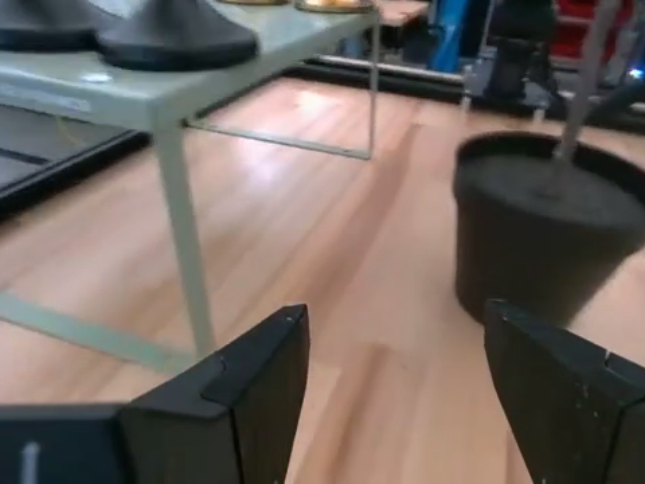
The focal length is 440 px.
the spot at column 391, row 421 depth (from camera): 22.4 cm
distant one of the spot at column 328, row 32, the spot at column 144, row 46: the spot at column 328, row 32
the spot at column 367, row 26 distance from lens: 36.2 cm
distance the spot at column 367, row 26 to the spot at column 144, row 46: 24.2 cm
less depth (the spot at column 135, row 430 vs the spot at column 448, row 178): the spot at column 135, row 430
range to the spot at column 225, row 139: 51.7 cm
point-to-point distance the spot at column 391, row 421–the spot at column 448, row 178: 31.2 cm
range the spot at column 225, row 139 to the spot at column 135, row 430: 50.6 cm
